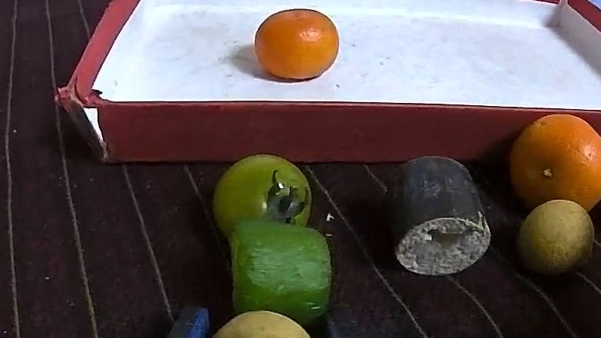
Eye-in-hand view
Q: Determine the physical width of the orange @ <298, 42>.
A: 1.7 inches
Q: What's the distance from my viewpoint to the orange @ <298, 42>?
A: 11.3 inches
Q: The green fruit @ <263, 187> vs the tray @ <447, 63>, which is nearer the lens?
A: the green fruit
